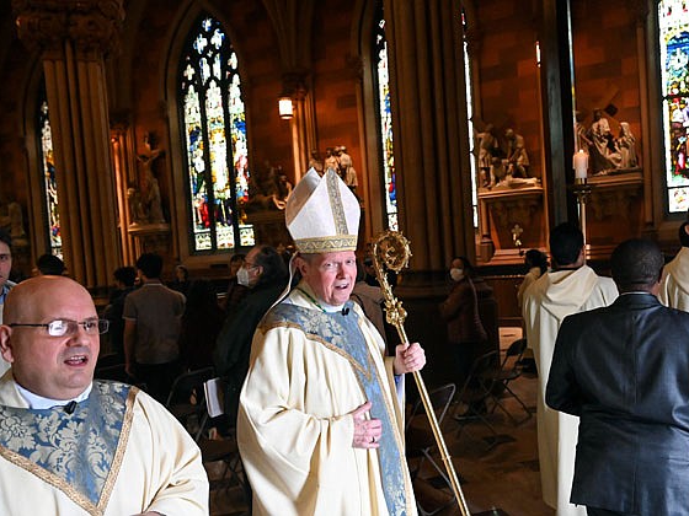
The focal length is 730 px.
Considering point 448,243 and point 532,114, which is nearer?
point 448,243

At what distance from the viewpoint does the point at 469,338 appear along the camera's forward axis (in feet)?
22.1

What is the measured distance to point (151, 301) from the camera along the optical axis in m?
6.48

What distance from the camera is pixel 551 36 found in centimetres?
573

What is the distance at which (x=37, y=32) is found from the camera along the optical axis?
414 inches

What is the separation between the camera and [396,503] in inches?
105

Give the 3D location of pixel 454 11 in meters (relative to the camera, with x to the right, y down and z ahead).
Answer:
(1.23, -2.76, 8.10)

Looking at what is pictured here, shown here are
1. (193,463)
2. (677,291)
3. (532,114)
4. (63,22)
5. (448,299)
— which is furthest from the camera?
(532,114)

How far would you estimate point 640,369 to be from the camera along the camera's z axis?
238 centimetres

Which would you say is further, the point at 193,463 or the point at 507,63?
the point at 507,63

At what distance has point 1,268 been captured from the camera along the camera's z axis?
3417mm

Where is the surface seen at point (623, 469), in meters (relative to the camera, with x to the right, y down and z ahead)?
(0.94, 0.72, 2.43)

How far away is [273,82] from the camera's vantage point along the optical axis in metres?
16.4

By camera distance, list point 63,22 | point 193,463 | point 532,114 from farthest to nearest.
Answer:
point 532,114 > point 63,22 > point 193,463

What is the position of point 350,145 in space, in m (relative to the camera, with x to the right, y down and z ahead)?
(0.12, -2.37, 15.36)

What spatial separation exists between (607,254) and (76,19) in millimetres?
8949

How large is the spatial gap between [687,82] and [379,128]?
5973 mm

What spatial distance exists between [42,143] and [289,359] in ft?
66.9

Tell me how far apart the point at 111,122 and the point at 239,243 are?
15.0 feet

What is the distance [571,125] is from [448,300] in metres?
2.01

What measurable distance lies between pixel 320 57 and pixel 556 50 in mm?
10639

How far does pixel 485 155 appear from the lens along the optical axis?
1306 centimetres

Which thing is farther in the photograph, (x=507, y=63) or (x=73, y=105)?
(x=507, y=63)
